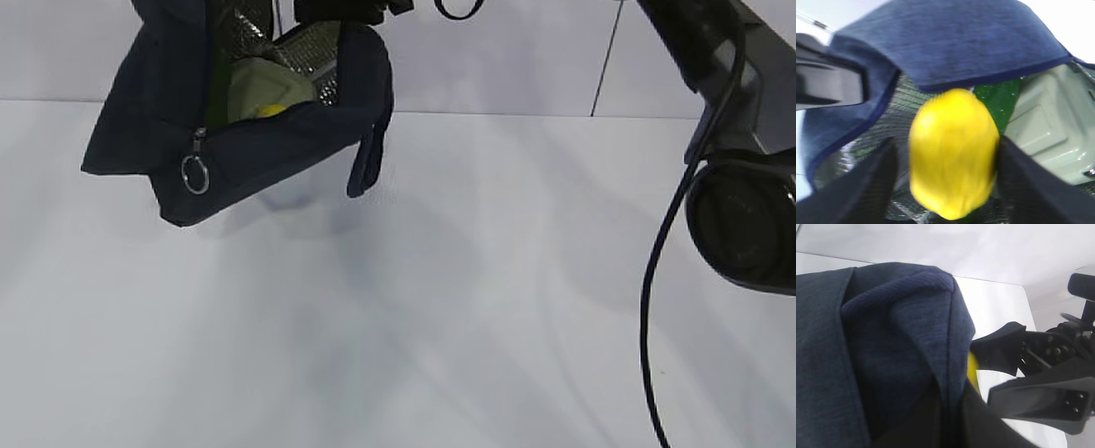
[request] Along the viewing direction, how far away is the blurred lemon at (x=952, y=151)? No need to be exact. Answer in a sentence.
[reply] The z-distance from the camera to the blurred lemon at (x=952, y=151) is 10cm.
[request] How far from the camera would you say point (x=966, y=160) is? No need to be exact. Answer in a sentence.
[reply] Point (x=966, y=160) appears at a camera distance of 10cm.
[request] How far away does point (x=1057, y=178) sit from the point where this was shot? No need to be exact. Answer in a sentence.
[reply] The range from the camera to point (x=1057, y=178) is 8cm.
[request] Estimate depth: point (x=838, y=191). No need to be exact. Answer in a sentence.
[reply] The distance from the camera to point (x=838, y=191) comes out to 7cm.
